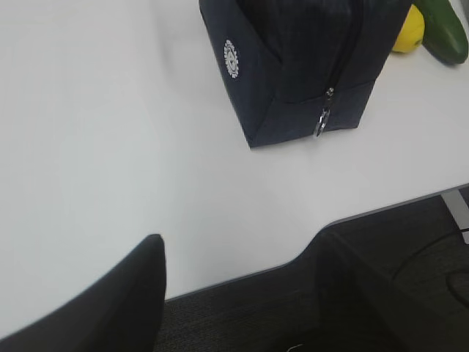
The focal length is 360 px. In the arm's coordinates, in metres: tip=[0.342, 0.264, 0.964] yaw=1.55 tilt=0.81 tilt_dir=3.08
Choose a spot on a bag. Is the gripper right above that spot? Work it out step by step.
Bag: at (293, 65)
Spot straight below the gripper: (217, 325)
Gap right in the image ≈ 0.040 m
Gap up in the image ≈ 0.147 m
Image right, in the arm's axes = (cos(yaw), sin(yaw)) = (cos(1.55), sin(1.55)) = (0.021, 1.000)
Image up, in the arm's axes = (-sin(yaw), cos(yaw)) = (-1.000, 0.021)
Move = gap right * image right + gap up * image up = 0.040 * (0.021, 1.000) + 0.147 * (-1.000, 0.021) = (-0.146, 0.043) m
New position = tip + move = (0.342, 0.264) + (-0.146, 0.043) = (0.196, 0.307) m
Distance to move = sqrt((-0.146)^2 + 0.043^2) = 0.152 m
Lined up (within 0.02 m)? 0.152 >= 0.02, so no
